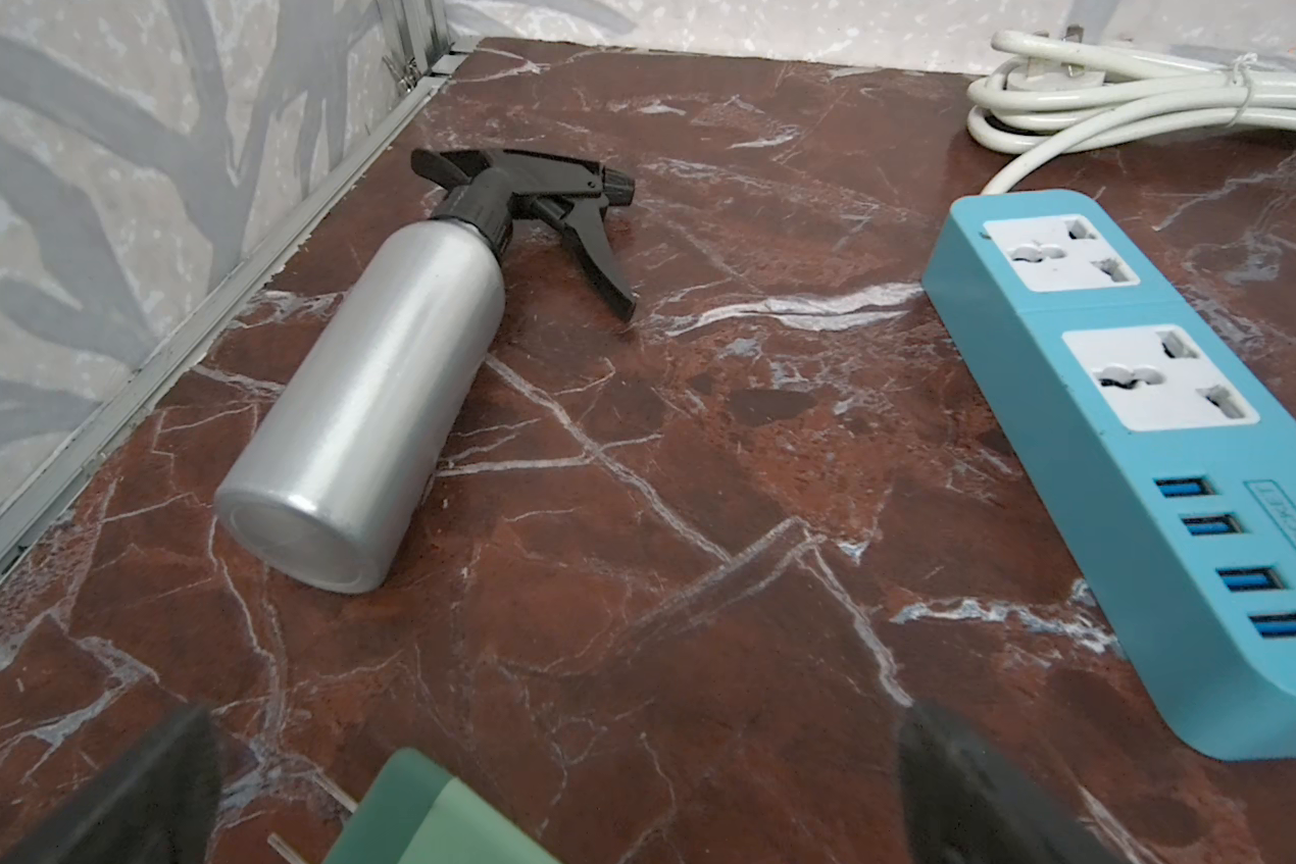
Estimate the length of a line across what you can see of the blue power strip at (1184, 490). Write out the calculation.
True size ≈ 6.5 cm
Edge pixels: (1088, 578), (1279, 404)
Size in the image = √((1279 − 1088)² + (578 − 404)²) = 258 px
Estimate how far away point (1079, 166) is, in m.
0.302
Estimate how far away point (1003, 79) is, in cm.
31.7
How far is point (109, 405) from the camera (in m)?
0.319
